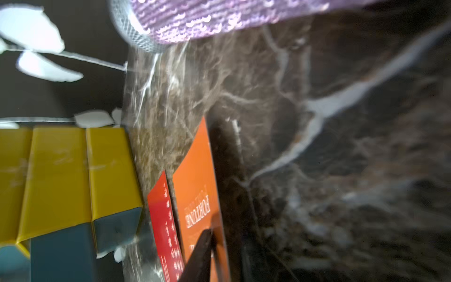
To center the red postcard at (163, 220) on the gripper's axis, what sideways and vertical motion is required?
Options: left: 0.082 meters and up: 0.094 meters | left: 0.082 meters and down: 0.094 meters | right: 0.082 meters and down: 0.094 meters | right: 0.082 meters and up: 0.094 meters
left: 0.082 meters and down: 0.094 meters
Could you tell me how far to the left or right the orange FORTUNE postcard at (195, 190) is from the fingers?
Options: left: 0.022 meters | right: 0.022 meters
left: 0.022 meters
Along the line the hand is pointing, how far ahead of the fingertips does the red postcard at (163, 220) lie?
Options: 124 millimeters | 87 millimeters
87 millimeters
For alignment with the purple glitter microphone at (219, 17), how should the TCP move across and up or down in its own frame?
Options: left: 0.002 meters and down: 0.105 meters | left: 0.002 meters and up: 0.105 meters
left: 0.002 meters and up: 0.105 meters
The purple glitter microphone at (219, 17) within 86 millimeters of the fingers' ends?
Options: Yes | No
No
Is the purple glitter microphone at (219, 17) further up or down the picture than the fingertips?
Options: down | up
up
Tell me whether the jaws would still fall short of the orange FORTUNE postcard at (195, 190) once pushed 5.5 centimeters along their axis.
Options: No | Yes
No
